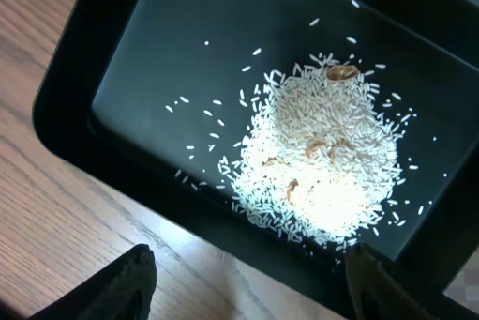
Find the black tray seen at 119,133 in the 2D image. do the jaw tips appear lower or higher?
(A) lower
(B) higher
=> A
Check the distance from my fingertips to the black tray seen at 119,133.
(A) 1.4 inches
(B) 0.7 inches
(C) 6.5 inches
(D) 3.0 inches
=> C
